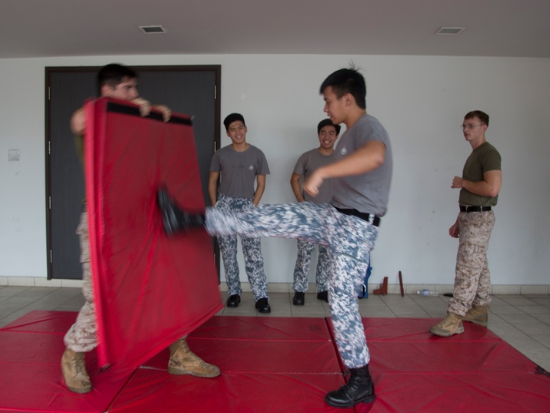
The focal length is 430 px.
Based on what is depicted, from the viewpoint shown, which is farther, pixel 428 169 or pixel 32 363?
pixel 428 169

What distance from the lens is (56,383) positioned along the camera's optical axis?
233cm

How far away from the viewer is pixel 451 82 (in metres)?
4.77

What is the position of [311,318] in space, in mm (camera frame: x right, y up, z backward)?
(304, -955, -3638)

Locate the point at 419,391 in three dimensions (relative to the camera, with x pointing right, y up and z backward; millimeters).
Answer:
(793, -1019, -2370)

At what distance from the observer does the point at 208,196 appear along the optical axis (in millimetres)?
4746

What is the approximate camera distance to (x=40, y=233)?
192 inches

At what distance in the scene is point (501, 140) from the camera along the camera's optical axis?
4802mm

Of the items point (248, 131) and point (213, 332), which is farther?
point (248, 131)

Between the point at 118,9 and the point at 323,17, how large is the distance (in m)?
1.71

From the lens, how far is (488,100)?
188 inches

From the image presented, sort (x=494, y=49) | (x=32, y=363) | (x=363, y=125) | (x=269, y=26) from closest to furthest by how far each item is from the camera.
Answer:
1. (x=363, y=125)
2. (x=32, y=363)
3. (x=269, y=26)
4. (x=494, y=49)

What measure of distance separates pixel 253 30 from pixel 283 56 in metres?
0.82

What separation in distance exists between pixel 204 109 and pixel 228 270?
1818 mm

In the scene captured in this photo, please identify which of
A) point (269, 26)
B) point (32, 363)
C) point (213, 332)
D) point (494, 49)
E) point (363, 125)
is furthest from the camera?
point (494, 49)

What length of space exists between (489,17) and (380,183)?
2358mm

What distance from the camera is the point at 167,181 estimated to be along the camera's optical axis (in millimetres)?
2282

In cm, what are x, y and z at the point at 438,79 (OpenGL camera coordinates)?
(178, 139, -476)

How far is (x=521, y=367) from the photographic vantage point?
2734mm

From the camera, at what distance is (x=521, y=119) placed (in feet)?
15.8

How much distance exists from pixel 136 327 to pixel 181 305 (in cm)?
33

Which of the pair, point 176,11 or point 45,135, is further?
point 45,135

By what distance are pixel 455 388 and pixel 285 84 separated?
3.42 m
